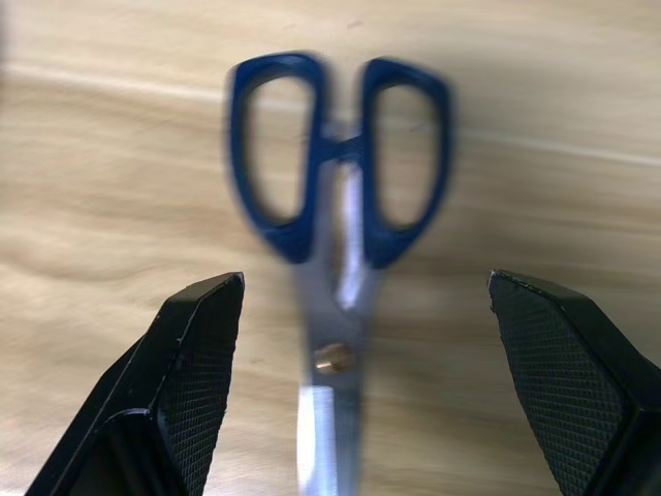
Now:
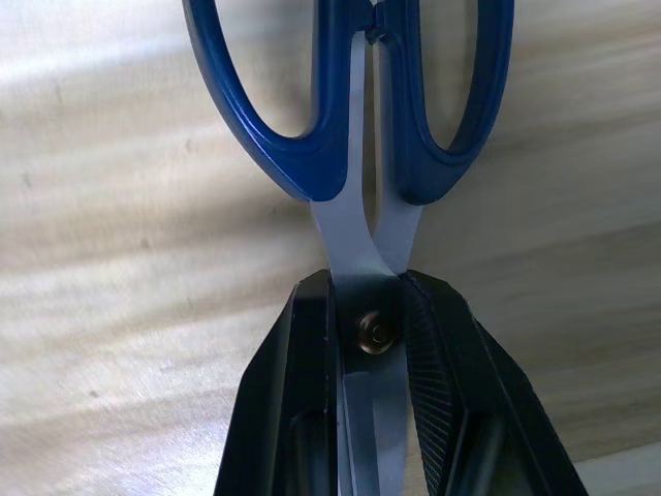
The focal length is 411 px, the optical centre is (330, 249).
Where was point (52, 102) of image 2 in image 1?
[274, 128]
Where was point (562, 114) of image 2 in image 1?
[645, 266]
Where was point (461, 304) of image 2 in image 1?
on the gripper
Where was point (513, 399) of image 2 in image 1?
on the gripper
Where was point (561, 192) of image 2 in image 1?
[630, 325]
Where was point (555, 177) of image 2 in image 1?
[628, 312]
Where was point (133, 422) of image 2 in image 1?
[253, 387]
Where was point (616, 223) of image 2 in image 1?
out of view
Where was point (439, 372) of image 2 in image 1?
on the gripper
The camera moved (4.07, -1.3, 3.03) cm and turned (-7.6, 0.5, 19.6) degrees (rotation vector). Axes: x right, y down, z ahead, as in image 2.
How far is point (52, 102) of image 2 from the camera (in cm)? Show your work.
In image 1: (274, 128)
Lens distortion: small
Corrected for the turn = (274, 128) rotated by (7.6, -0.5, -19.6) degrees = (219, 95)
Shift in x = 219 − 52 = 167 px
Pixels from centre = 219 − 330 = -111 px
Depth = (focal length × move right − pixels from centre × move ahead) ÷ shift = (411 × 4.07 − (-111) × 3.03) ÷ 167 = (1672.77 − (-336.33)) ÷ 167 = 2009.1 ÷ 167 = 12.0 cm
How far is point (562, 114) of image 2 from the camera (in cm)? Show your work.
In image 1: (645, 266)
Lens distortion: small
Corrected for the turn = (645, 266) rotated by (7.6, -0.5, -19.6) degrees = (624, 105)
Shift in x = 624 − 562 = 62 px
Pixels from centre = 624 − 330 = 294 px
Depth = (focal length × move right − pixels from centre × move ahead) ÷ shift = (411 × 4.07 − 294 × 3.03) ÷ 62 = (1672.77 − 890.82) ÷ 62 = 781.95 ÷ 62 = 12.6 cm
